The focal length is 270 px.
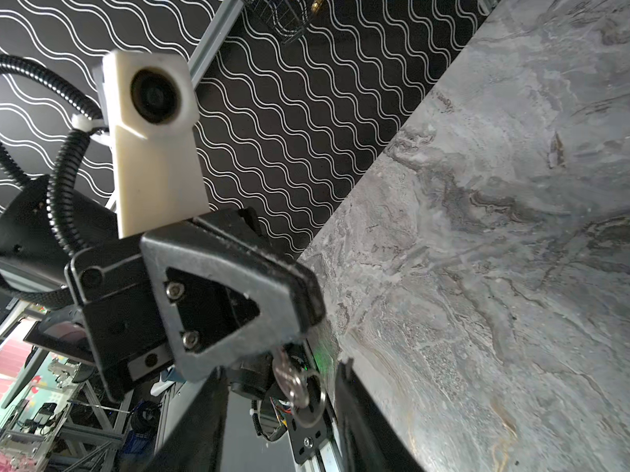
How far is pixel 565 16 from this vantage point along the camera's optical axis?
42.6 centimetres

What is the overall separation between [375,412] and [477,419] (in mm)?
272

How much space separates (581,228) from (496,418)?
189 mm

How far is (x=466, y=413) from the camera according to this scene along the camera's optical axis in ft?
0.932

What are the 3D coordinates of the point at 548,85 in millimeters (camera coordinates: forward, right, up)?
(392, 308, 189)

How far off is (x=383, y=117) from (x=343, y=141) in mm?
108

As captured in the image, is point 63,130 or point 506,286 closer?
point 506,286

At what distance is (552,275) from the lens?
0.291 meters

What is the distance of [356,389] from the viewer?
0.264 ft

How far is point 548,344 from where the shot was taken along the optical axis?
0.882ft

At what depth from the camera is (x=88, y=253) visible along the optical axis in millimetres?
96

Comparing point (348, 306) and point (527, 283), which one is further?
point (348, 306)

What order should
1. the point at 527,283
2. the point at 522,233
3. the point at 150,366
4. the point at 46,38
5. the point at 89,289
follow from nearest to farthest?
the point at 89,289 < the point at 150,366 < the point at 527,283 < the point at 522,233 < the point at 46,38

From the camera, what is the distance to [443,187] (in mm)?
434

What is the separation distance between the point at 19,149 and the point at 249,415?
614 millimetres

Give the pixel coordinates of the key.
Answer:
(286, 374)

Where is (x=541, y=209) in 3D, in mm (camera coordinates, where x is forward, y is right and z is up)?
(325, 246, 28)

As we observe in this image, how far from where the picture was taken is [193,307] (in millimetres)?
109
